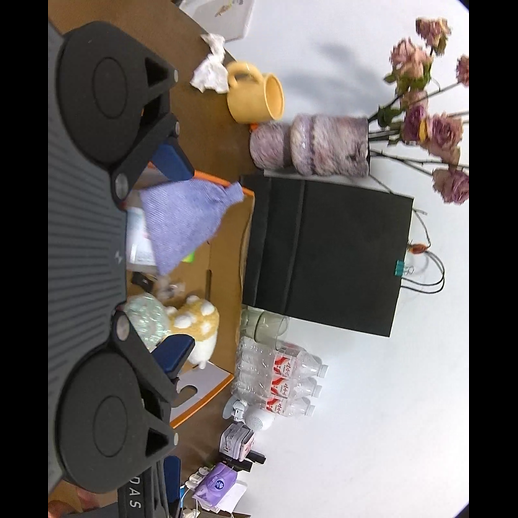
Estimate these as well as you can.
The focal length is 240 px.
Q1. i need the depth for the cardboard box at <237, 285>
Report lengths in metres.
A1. 0.39

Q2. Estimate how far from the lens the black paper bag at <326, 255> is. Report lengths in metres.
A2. 0.41

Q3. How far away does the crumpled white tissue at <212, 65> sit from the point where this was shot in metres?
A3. 0.29

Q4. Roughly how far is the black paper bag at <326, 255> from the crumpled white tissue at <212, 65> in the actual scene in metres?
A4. 0.37

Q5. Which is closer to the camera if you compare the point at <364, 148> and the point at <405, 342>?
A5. point at <364, 148>

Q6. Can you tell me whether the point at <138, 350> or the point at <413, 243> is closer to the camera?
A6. point at <138, 350>

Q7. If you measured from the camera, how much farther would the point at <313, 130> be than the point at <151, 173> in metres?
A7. 0.18

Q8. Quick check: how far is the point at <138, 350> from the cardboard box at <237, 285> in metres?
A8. 0.33

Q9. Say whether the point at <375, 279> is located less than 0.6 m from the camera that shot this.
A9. yes

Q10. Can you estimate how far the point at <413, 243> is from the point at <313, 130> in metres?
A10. 0.29

